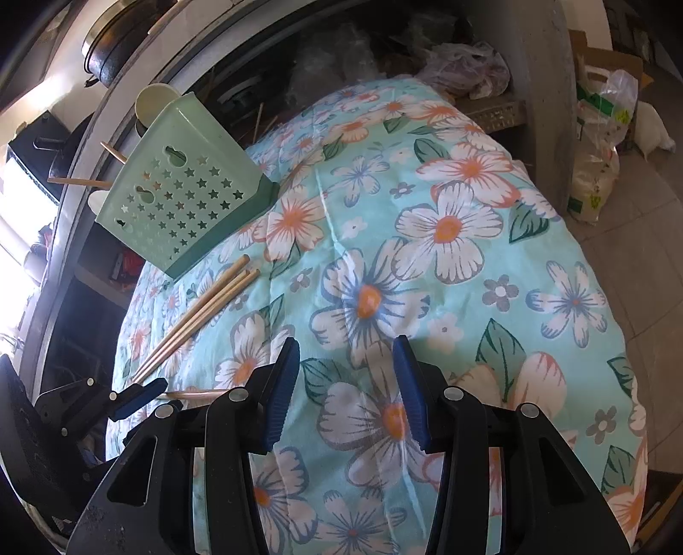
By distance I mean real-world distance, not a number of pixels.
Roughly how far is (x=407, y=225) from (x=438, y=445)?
0.119 metres

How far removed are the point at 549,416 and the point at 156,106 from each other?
351mm

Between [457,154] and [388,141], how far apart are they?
6.5cm

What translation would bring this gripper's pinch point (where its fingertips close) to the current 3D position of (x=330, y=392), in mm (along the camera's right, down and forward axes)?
(-10, 17, -12)

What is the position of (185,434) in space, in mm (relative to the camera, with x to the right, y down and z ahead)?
(-51, 48, 60)

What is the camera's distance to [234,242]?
0.205 metres

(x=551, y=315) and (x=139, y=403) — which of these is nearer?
(x=551, y=315)

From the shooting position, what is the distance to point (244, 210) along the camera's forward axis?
22.5cm

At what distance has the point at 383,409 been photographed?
105mm

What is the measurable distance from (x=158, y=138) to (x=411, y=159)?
208mm

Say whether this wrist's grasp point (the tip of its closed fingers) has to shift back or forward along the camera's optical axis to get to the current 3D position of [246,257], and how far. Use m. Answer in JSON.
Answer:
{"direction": "forward", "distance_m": 0.057}

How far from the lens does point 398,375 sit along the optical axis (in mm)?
103

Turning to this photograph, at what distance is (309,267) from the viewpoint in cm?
16.6

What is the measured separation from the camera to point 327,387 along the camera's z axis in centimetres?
12.0

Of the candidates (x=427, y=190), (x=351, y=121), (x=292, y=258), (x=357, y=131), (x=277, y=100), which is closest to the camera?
(x=427, y=190)

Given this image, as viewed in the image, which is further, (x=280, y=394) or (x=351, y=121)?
(x=351, y=121)

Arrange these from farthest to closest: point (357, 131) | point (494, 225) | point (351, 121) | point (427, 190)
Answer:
point (351, 121) → point (357, 131) → point (427, 190) → point (494, 225)

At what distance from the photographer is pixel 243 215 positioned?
0.227 metres

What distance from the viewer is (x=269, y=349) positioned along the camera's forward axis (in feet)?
0.473

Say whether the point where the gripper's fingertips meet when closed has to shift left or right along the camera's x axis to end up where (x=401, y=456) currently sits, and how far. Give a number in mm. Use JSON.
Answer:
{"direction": "right", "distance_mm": 21}

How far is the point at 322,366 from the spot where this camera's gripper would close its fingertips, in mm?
16

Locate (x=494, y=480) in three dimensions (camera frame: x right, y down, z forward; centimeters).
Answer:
(5.7, 7.8, 6.9)

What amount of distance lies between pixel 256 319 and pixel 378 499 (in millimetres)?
126

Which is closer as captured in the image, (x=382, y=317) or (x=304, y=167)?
(x=382, y=317)

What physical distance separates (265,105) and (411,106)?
586 millimetres

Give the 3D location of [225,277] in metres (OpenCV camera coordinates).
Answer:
(-0.097, -0.003, 0.190)

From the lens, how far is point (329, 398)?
11.6 cm
